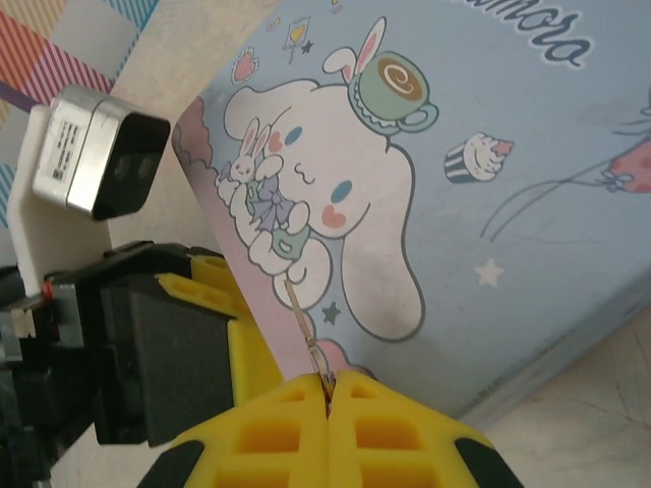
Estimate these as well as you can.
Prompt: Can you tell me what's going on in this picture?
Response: A yellow-fingered gripper holds a thin metal object over a light blue surface printed with a white long-eared cartoon character, with another robot arm part and a silver camera to the left.

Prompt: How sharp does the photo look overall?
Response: Slightly soft and grainy

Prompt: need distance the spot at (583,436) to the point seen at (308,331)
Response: About 4.0 inches.

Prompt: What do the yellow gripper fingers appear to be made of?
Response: Plastic, possibly 3D-printed

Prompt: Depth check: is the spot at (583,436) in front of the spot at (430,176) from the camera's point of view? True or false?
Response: False.

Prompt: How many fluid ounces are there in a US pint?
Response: There are 16 US fluid ounces in a US pint.

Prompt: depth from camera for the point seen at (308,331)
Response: About 4.7 inches.

